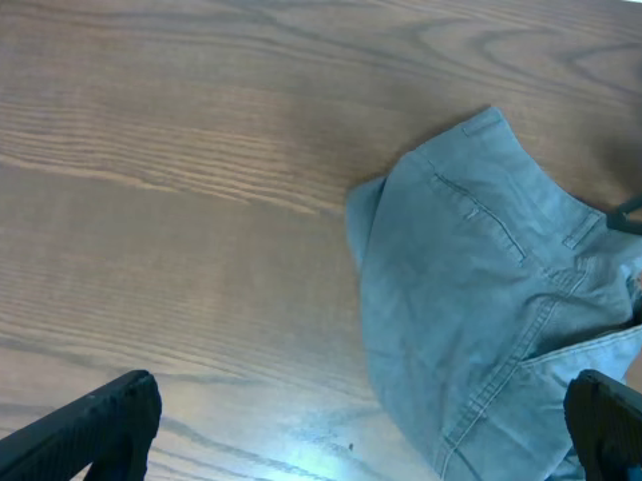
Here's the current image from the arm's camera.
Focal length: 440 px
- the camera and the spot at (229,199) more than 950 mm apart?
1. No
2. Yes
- 1
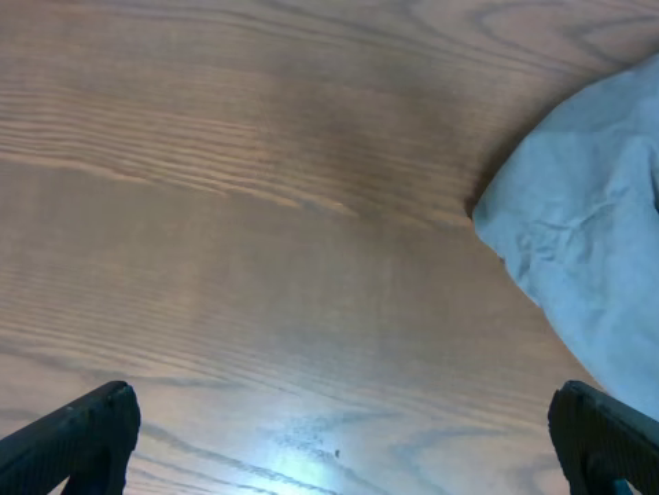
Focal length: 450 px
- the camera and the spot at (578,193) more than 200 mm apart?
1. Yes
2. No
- 1
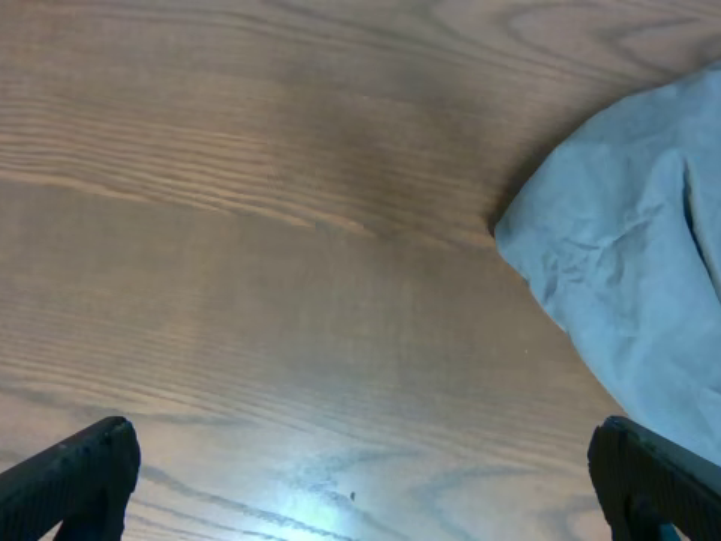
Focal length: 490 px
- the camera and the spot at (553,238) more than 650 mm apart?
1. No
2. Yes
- 1
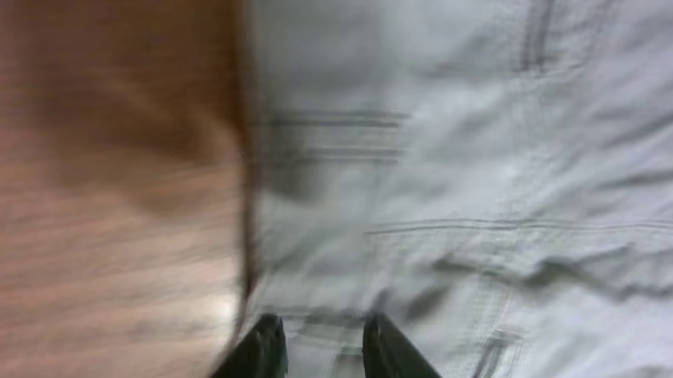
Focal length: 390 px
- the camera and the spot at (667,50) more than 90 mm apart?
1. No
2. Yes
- 2
